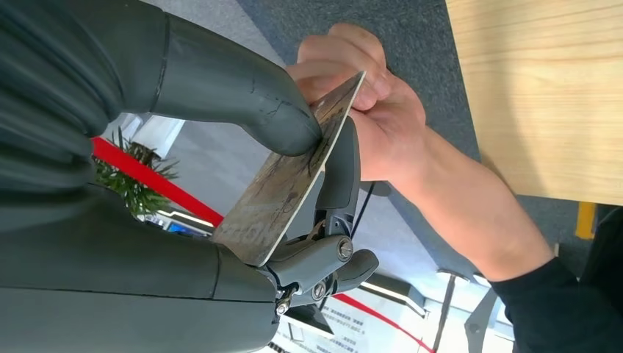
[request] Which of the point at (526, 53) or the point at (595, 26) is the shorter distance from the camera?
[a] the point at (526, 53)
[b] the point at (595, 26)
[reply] b
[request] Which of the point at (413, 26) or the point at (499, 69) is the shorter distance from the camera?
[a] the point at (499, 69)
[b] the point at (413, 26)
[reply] a
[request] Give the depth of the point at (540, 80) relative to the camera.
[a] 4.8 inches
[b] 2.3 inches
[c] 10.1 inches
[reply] c
